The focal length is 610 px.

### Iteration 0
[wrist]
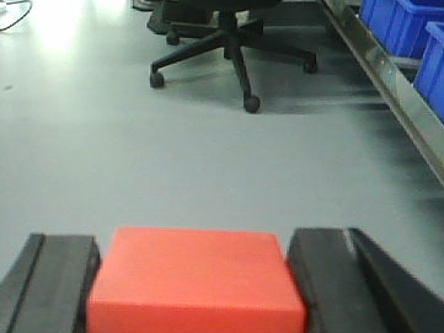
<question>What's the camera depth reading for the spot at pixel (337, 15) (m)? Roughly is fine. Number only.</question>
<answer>2.0</answer>

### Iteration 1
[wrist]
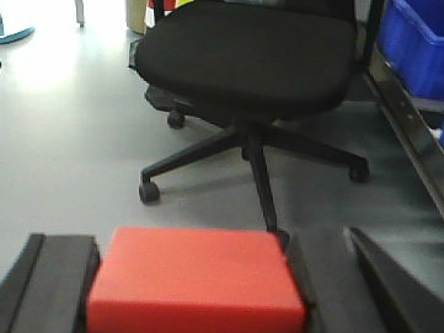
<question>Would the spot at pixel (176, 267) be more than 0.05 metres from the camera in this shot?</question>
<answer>Yes.</answer>
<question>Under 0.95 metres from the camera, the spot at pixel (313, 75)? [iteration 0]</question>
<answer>No.</answer>
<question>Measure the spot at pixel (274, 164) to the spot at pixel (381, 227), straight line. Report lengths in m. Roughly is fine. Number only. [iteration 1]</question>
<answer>0.4</answer>
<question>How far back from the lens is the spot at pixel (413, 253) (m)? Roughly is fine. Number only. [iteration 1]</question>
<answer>1.5</answer>
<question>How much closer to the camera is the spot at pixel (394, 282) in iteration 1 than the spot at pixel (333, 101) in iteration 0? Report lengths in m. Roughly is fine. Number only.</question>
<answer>2.0</answer>
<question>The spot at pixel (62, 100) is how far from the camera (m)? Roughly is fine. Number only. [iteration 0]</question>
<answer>2.1</answer>
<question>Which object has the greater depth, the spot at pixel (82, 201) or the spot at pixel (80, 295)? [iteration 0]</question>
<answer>spot at pixel (82, 201)</answer>
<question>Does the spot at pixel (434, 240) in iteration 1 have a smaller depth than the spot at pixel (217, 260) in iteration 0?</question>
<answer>No.</answer>
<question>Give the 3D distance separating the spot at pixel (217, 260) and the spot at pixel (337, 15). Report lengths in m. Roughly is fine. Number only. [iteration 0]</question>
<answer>2.0</answer>
